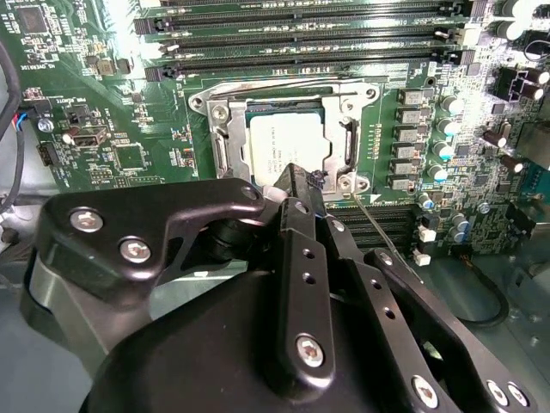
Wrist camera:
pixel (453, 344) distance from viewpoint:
0.091 metres
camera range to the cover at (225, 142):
0.191 metres
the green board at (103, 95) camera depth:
0.183 metres
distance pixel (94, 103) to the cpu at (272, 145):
0.100 metres
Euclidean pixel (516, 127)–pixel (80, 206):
0.223 metres
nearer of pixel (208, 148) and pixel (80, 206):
pixel (80, 206)
